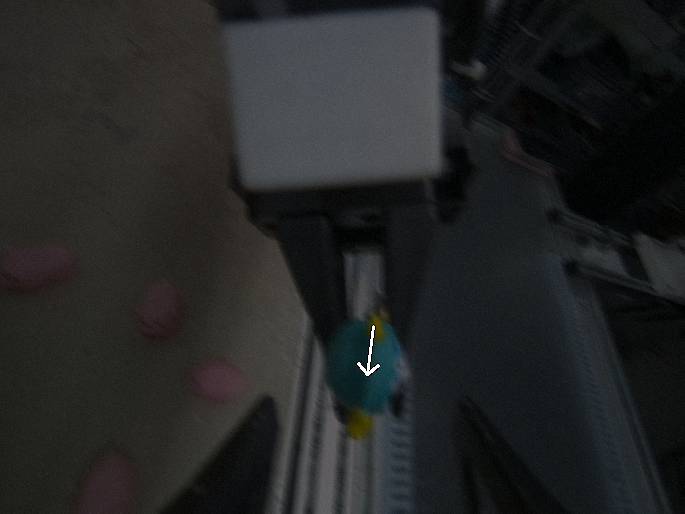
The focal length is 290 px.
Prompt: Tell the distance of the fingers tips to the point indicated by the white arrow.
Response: 0.6 in

